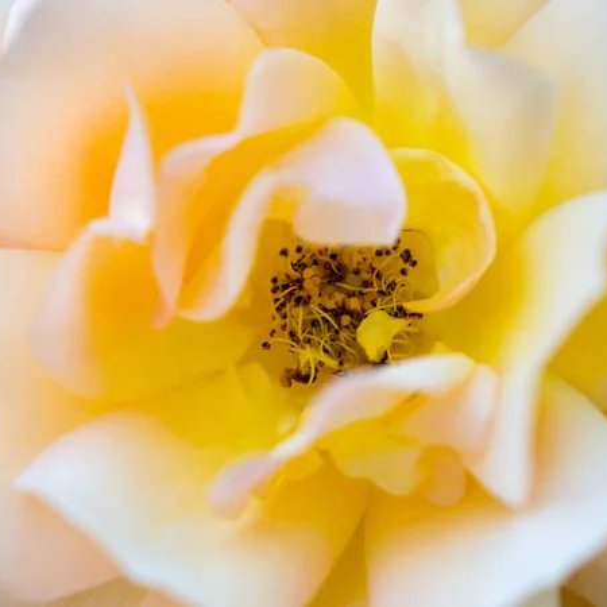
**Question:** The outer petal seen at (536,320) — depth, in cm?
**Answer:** 12.9 centimeters

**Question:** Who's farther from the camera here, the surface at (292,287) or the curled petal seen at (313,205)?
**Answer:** the surface at (292,287)

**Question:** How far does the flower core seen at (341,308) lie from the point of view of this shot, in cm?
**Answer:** 16.3 centimeters

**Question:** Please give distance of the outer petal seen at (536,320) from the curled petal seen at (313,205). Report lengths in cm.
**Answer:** 2.2 centimeters

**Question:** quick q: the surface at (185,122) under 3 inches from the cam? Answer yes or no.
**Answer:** no

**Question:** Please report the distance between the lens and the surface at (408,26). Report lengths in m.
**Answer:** 0.135 meters

